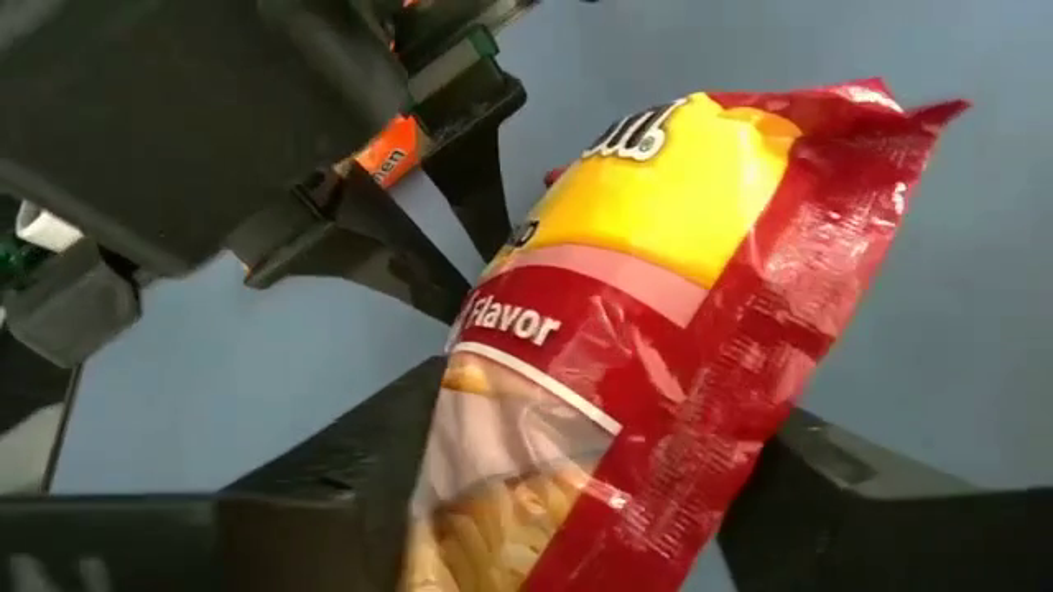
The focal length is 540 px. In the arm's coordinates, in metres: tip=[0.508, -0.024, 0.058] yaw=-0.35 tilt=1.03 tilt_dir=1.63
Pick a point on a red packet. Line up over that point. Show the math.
Red packet: pixel (658, 347)
Going straight down, the gripper lands at: (578, 385)
Error right in the image ≈ 0.027 m
Error up in the image ≈ -0.010 m (measured parallel to the ground, though from here the point appears above the landing spot)
Image right, in the arm's axes = (cos(yaw), sin(yaw)) = (cos(-0.35), sin(-0.35)) = (0.939, -0.343)
Image up, in the arm's axes = (-sin(yaw), cos(yaw)) = (0.343, 0.939)
Move = error right × image right + error up × image up = 0.027 × (0.939, -0.343) + (-0.010) × (0.343, 0.939) = (0.022, -0.019) m
Target = tip + move = (0.508, -0.024) + (0.022, -0.019) = (0.530, -0.043) m
Distance to move = √(0.022² + (-0.019)²) = 0.029 m
Already lined up (within 0.02 m)? 0.029 ≥ 0.02, so no
